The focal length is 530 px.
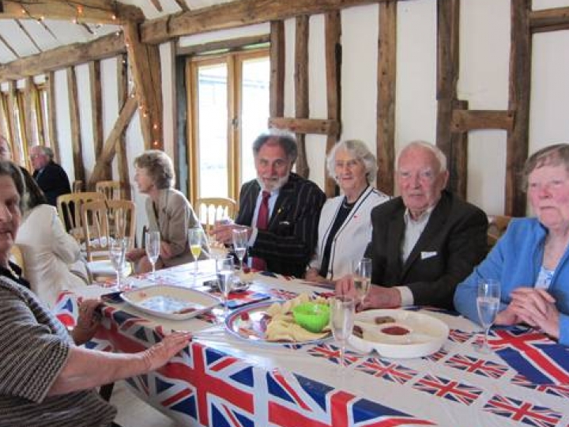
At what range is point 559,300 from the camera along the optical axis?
66.2 inches

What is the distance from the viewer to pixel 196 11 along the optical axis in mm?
5085

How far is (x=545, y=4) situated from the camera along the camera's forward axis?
10.0 feet

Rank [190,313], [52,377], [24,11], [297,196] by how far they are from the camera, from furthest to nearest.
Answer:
[24,11] > [297,196] > [190,313] > [52,377]

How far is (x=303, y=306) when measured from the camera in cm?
168

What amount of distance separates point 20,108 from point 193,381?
8400 millimetres

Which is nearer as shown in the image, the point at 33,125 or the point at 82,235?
the point at 82,235

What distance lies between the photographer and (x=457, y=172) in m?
3.52

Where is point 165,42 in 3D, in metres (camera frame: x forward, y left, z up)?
(5.67, 1.27, 1.83)

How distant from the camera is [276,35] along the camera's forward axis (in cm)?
446

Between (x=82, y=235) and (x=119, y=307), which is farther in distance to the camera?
(x=82, y=235)

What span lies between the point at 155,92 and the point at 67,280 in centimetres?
343

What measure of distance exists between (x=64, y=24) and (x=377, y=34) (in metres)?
4.55

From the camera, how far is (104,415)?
1555mm

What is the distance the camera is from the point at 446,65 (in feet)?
11.3

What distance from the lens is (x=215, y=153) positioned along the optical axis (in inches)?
224

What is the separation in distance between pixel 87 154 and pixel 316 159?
4127mm

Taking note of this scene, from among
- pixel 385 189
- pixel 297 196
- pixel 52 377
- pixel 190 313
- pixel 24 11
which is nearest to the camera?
pixel 52 377

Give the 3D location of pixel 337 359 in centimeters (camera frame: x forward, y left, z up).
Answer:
(143, -14, -39)

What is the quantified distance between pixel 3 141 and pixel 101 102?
2599 millimetres

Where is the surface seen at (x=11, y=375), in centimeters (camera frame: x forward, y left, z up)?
(124, 64, -38)

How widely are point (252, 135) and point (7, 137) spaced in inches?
232

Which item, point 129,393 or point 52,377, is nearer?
point 52,377
